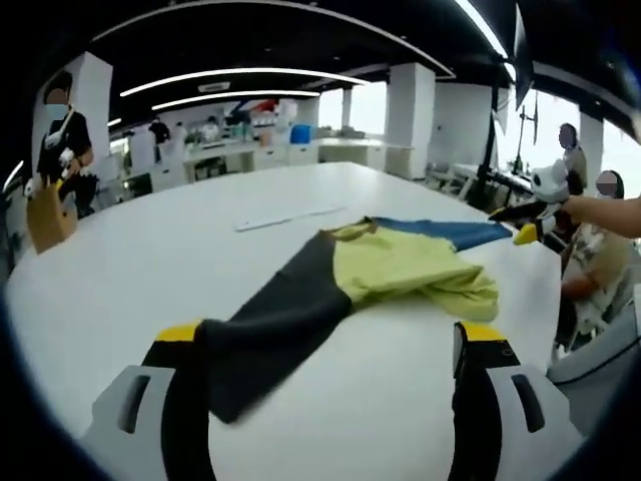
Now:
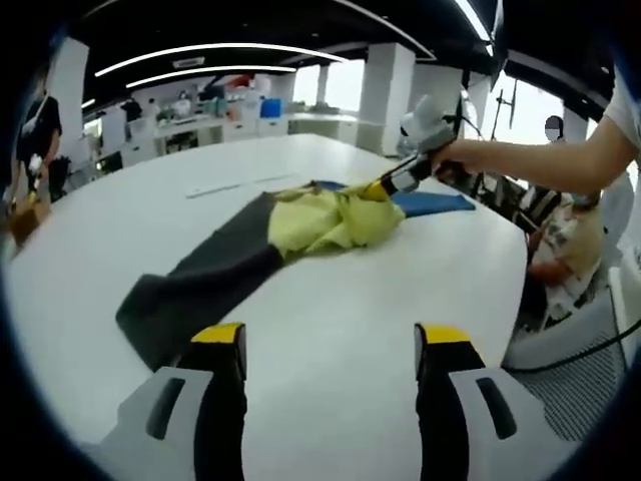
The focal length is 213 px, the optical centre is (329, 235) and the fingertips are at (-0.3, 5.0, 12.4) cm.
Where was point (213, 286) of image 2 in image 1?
[288, 335]
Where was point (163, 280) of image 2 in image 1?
[228, 327]
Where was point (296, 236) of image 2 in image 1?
[364, 281]
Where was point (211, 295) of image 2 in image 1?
[286, 344]
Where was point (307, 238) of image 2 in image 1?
[376, 283]
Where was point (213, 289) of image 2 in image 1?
[288, 338]
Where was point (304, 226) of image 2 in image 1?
[370, 269]
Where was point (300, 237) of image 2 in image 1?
[368, 282]
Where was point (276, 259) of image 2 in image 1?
[348, 305]
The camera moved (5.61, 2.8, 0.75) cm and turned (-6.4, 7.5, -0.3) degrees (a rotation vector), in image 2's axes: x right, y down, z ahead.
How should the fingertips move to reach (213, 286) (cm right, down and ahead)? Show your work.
Match in image 1: (288, 335)
Lens distortion: too large to triangulate
Depth: about 20.5 cm
Right of the camera: about -12.7 cm
Down from the camera: about 5.5 cm
From the fingertips = (right, down, depth) - fingertips = (-12.7, 5.5, 20.5) - (-0.3, 5.0, 12.4) = (-12.4, 0.5, 8.1) cm
Would the fingertips close on that exact spot? no
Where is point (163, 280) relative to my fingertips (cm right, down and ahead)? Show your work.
Match in image 1: (228, 327)
Lens distortion: too large to triangulate
Depth: about 18.4 cm
Right of the camera: about -18.9 cm
Down from the camera: about 5.0 cm
From the fingertips = (right, down, depth) - fingertips = (-18.9, 5.0, 18.4) - (-0.3, 5.0, 12.4) = (-18.6, 0.0, 6.0) cm
Would the fingertips close on that exact spot? no
